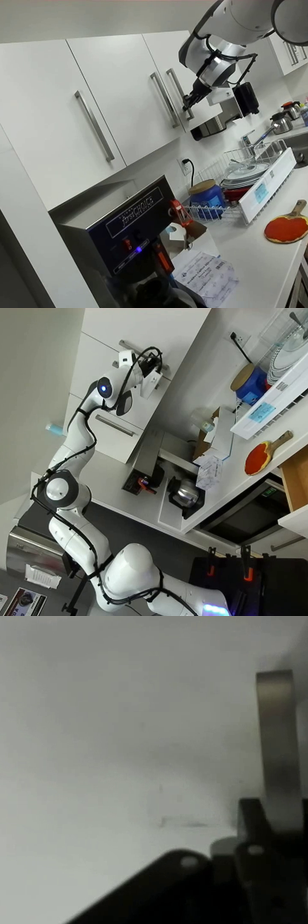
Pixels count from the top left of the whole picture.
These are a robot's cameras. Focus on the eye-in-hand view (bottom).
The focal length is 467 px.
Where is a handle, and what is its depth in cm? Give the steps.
Position in the image: (280, 743)
Edge pixels: (274, 671), (284, 831)
Apparent size = sqrt((284 - 274)^2 + (831 - 671)^2) = 160 px
Real size: about 5.1 cm
Distance = focal length * real size / apparent size = 467 * 5.1 / 160 = 14.9 cm
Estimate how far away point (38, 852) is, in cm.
20.3
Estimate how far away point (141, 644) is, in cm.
19.5
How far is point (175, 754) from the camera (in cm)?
19.3
